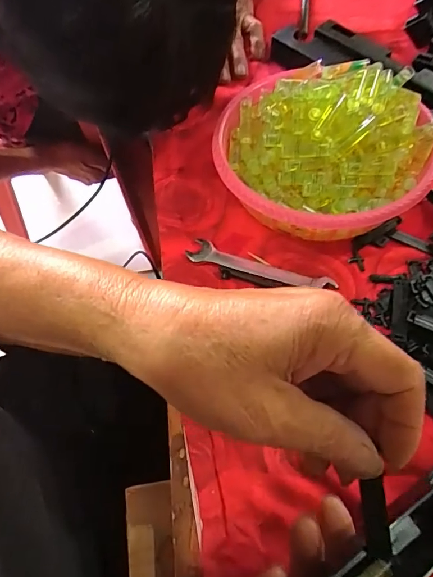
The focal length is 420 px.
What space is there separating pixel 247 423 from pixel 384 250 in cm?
23.0

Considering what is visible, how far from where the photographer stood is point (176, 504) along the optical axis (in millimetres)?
255

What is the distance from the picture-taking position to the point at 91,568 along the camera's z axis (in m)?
0.274

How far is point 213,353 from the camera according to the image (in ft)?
0.520

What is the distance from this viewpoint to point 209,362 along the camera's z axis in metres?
0.158

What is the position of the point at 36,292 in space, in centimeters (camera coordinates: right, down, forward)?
(-8.0, 0.2, 18.2)

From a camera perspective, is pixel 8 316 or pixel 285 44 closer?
pixel 8 316

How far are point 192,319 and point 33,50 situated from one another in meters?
0.250

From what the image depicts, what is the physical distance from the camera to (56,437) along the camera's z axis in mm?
332

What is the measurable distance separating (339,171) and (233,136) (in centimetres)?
9.2

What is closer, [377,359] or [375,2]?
[377,359]

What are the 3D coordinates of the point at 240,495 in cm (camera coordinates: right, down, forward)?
(1.5, 12.7, 25.3)

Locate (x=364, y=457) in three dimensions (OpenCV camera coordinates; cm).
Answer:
(6.3, 7.2, 17.8)

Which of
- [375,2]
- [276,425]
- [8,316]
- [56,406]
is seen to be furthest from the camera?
[375,2]

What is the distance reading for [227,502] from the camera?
0.826 ft

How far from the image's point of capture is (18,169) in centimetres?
63.4

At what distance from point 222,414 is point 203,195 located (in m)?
0.246

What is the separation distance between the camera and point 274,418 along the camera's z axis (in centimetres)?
16.0

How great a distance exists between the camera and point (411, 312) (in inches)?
11.51

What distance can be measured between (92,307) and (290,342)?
81 mm

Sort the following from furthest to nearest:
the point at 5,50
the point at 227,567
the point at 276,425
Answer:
the point at 5,50 → the point at 227,567 → the point at 276,425

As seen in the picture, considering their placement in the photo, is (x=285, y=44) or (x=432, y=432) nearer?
(x=432, y=432)

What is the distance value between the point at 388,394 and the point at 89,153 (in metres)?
0.596
